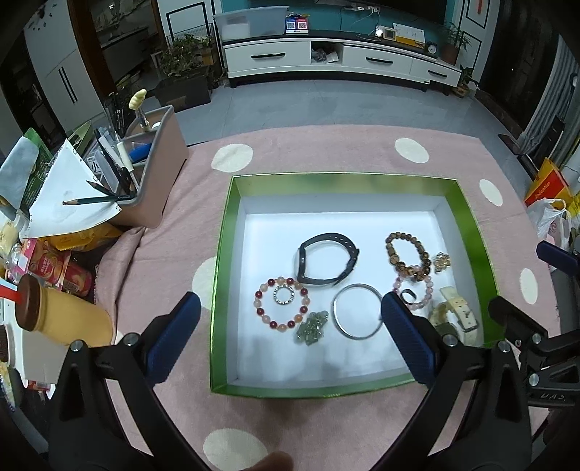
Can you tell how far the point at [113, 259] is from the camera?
23.3 centimetres.
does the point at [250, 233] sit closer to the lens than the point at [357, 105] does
Yes.
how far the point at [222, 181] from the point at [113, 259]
20.0 centimetres.
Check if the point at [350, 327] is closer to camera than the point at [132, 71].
Yes.
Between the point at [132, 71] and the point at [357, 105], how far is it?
296.6 centimetres.
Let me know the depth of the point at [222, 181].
31.8 centimetres.
